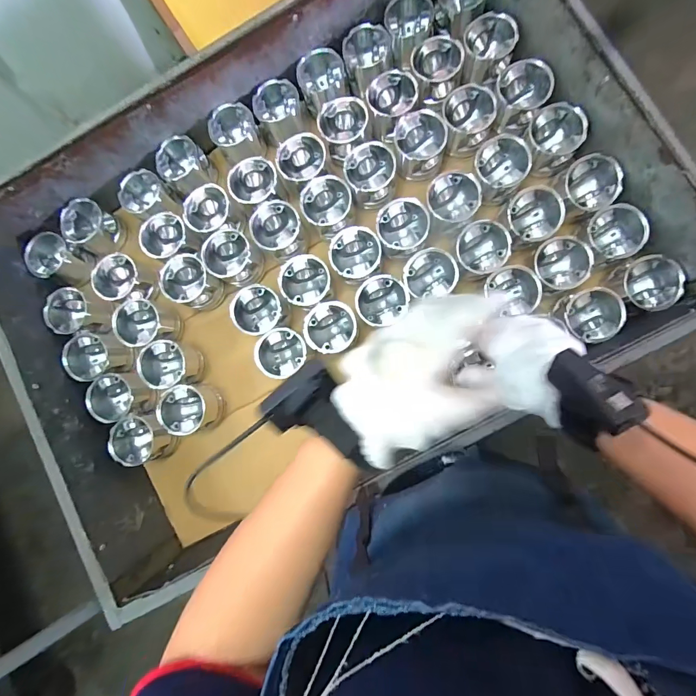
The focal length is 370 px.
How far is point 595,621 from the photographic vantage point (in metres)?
0.14

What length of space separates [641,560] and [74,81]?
1661 mm

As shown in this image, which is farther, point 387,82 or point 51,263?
point 51,263

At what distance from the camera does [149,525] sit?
2.362 feet

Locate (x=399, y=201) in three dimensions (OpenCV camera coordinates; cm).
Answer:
(9.2, -26.0, 65.8)

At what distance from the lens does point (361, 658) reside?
0.536ft

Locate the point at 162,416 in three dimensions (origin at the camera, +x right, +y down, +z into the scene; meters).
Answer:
(-0.346, 0.127, 0.693)

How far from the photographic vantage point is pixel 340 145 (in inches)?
27.32

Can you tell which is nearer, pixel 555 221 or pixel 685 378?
pixel 555 221

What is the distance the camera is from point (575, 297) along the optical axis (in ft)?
2.08

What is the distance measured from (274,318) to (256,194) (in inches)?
9.37

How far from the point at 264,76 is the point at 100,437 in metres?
0.76

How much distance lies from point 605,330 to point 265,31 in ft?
2.53

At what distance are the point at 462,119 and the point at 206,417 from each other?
0.74 metres

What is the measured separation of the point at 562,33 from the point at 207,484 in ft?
3.54

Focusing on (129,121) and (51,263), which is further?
(51,263)

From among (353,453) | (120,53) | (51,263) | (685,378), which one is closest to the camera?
(353,453)

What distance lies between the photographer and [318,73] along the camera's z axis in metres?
0.74

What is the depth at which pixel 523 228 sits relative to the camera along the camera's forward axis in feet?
2.23

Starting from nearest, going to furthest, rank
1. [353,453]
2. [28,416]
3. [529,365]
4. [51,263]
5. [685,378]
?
[353,453], [529,365], [28,416], [51,263], [685,378]

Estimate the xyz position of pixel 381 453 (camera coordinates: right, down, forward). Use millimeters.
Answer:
(23, 73, 257)

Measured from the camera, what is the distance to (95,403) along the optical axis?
2.348 ft

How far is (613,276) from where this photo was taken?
66.8 centimetres
